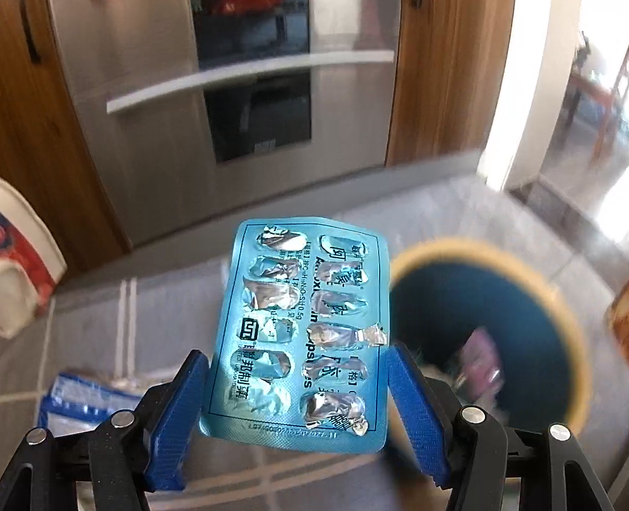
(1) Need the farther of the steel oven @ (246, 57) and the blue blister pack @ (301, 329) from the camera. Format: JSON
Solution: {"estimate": "steel oven"}
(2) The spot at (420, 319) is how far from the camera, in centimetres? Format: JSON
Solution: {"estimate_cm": 40.7}
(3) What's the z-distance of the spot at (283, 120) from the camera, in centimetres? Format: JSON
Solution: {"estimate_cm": 54.8}
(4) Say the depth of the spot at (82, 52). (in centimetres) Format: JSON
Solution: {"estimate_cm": 29.5}
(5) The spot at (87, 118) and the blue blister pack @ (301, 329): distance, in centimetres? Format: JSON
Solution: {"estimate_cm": 47.7}
